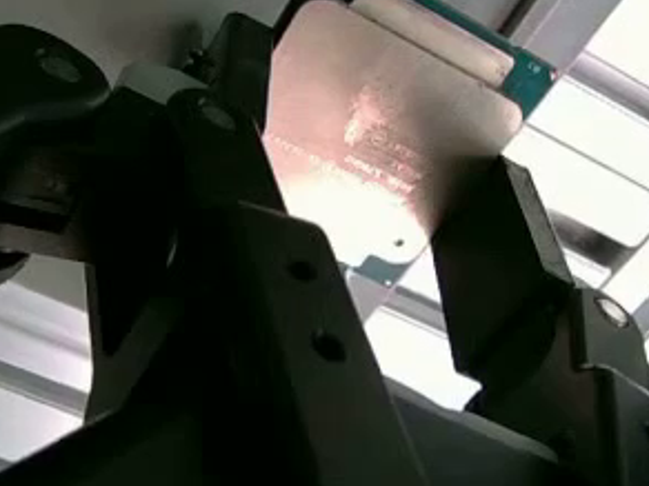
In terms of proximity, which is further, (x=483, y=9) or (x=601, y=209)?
(x=601, y=209)

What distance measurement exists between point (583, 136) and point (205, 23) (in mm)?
94

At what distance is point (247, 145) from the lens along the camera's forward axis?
0.112m

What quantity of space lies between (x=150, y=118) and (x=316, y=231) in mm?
32

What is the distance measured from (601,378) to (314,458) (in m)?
0.047

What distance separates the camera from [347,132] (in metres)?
0.143

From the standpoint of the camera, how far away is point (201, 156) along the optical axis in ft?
0.345

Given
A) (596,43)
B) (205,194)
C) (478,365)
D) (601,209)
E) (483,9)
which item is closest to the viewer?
(205,194)

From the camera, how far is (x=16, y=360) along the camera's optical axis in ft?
0.834

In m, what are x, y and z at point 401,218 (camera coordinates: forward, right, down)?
(0.153, 0.013, -0.004)

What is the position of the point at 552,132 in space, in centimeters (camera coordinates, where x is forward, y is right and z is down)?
(21.2, 5.5, -2.7)

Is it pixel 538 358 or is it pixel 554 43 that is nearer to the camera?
pixel 538 358

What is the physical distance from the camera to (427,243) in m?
0.156

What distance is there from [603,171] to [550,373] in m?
0.123

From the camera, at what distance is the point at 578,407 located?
9.9 cm

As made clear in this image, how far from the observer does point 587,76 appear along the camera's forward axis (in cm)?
20.4

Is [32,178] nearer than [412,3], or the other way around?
[32,178]

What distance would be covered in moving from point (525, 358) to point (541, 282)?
0.011 m

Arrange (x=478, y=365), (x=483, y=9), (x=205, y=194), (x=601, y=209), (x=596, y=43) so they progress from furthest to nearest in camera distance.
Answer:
1. (x=601, y=209)
2. (x=596, y=43)
3. (x=483, y=9)
4. (x=478, y=365)
5. (x=205, y=194)

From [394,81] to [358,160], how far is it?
0.57 inches

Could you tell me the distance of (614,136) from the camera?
0.213 meters

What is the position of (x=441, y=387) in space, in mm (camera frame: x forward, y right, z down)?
(263, 34, 42)

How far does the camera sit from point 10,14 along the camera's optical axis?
185 millimetres
